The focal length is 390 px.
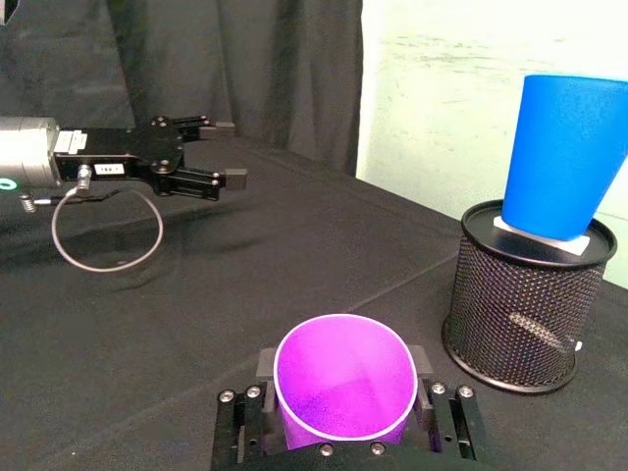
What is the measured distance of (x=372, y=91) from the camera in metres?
0.908

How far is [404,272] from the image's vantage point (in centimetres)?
37.3

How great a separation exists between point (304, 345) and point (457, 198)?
0.723 metres

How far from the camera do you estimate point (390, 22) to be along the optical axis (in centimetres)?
81.3

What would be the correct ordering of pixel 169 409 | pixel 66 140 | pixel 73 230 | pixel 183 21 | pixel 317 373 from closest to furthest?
1. pixel 317 373
2. pixel 169 409
3. pixel 66 140
4. pixel 73 230
5. pixel 183 21

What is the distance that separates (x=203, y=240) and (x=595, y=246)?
0.349m

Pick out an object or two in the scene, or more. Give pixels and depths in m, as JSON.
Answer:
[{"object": "blue cup", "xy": [564, 158], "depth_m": 0.194}, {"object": "purple cup", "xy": [342, 388], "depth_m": 0.171}]

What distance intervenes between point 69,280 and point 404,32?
2.487 feet

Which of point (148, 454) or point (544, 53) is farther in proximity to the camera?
point (544, 53)

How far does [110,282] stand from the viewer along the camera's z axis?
13.94 inches

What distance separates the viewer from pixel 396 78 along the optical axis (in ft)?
2.765

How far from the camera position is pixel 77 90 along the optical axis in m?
0.650

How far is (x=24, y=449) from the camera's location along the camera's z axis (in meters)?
0.212

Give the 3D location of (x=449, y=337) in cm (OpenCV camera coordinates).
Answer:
(9.8, 7.2, 27.6)

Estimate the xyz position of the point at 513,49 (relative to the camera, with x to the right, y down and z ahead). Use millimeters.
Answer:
(333, -310, 635)

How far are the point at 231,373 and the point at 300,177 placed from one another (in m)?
0.401

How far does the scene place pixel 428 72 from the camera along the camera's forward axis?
77.5 cm

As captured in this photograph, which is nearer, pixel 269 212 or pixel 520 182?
pixel 520 182
